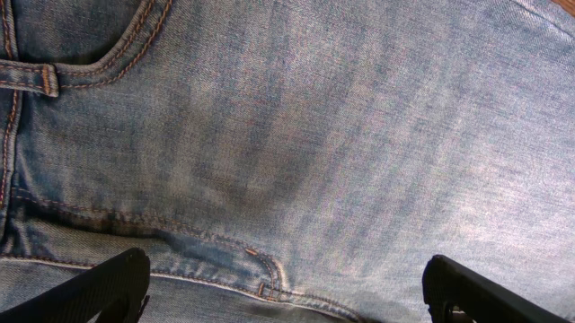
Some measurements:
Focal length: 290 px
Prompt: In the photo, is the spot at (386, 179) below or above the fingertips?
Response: above

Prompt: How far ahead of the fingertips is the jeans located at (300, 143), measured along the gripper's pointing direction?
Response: 8.0 cm

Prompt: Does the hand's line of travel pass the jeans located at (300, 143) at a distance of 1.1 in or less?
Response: yes

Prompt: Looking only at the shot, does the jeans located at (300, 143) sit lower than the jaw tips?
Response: no

